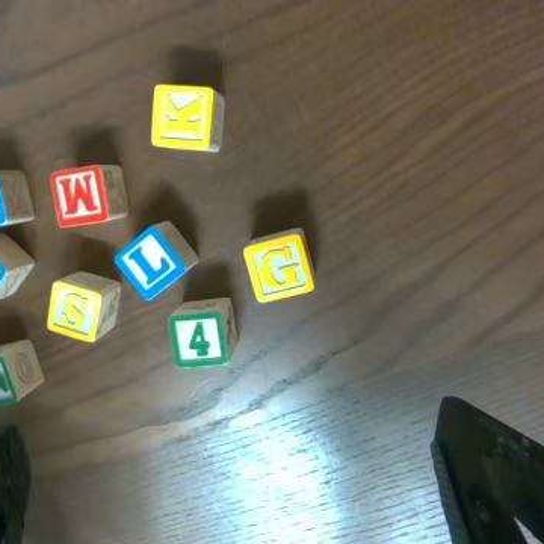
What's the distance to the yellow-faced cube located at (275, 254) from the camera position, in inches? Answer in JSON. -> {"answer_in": 9.7}
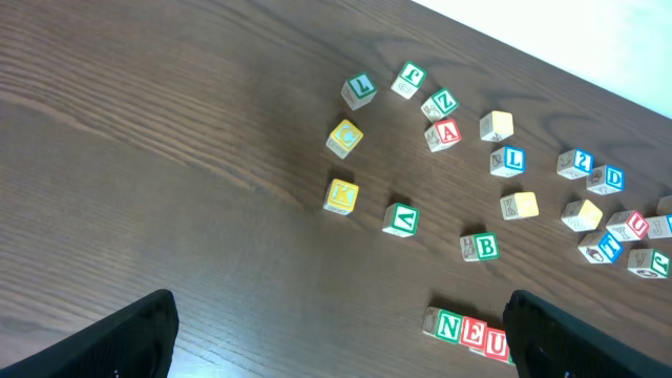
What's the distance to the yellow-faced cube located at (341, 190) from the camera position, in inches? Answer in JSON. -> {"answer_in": 14.9}
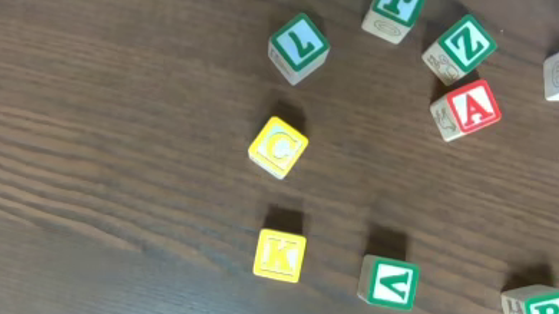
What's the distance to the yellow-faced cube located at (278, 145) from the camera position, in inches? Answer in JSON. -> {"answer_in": 11.9}
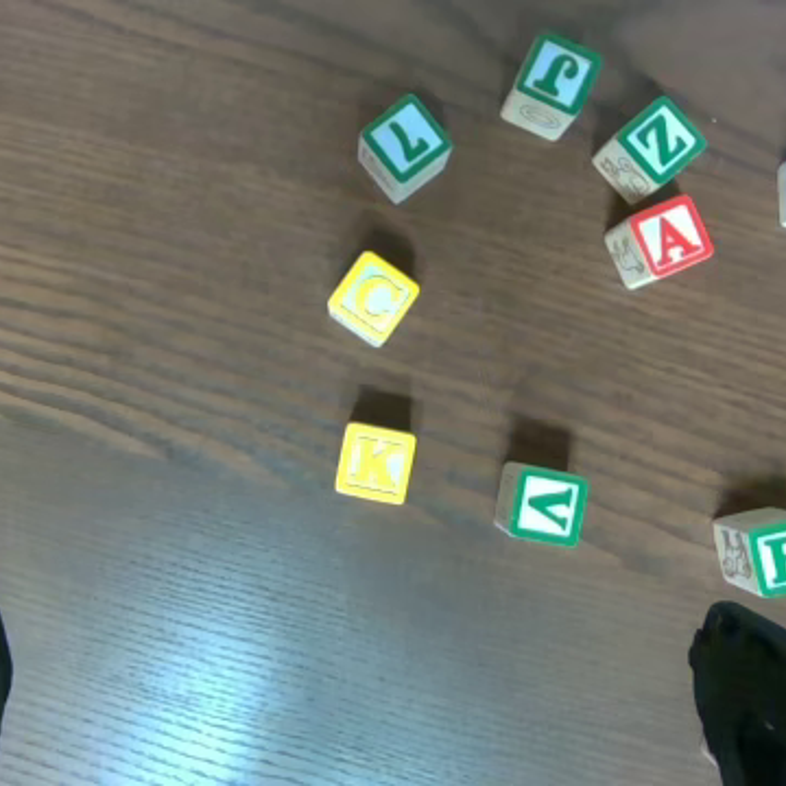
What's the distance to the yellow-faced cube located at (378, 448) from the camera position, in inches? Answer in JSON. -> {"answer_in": 11.9}
